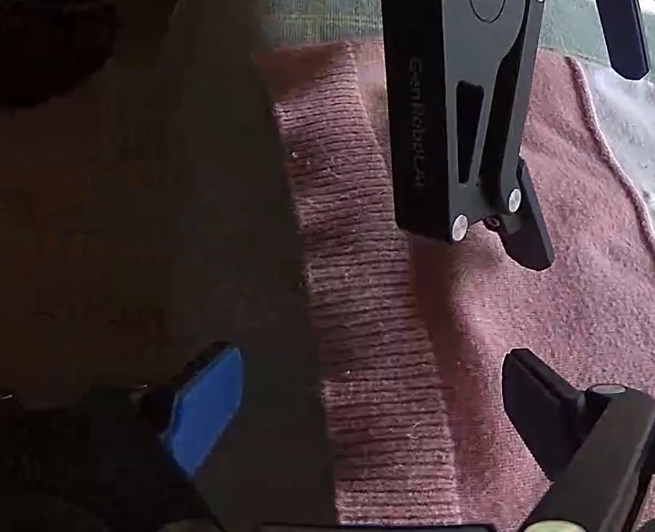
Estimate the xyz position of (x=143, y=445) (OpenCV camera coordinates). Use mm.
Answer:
(-25, 25, 79)

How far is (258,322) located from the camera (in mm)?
206

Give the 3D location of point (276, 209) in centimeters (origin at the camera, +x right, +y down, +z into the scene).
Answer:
(-1.9, -2.1, 23.0)

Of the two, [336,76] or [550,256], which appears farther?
[336,76]

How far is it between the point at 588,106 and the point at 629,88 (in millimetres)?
47

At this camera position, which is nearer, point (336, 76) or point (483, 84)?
point (483, 84)

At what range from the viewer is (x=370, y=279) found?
0.712 feet

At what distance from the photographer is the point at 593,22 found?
1.155 feet

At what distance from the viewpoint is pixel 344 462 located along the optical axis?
0.605 ft

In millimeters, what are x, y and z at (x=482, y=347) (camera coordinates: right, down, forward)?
(52, 28, 205)

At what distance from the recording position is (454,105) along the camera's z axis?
14.4cm

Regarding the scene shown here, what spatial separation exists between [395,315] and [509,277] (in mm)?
49

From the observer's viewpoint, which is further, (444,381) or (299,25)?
(299,25)

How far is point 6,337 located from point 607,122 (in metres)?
0.29

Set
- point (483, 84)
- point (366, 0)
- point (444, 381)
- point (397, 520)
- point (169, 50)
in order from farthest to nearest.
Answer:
point (366, 0) → point (169, 50) → point (444, 381) → point (397, 520) → point (483, 84)

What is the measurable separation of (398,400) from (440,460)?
2.4 cm

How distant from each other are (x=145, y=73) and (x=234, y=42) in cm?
4.6

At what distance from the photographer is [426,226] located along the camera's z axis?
159 mm

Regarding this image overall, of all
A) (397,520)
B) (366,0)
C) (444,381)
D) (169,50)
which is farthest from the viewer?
(366,0)

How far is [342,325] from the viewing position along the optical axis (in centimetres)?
20.8

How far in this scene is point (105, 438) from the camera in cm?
8.0

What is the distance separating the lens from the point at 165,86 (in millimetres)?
251
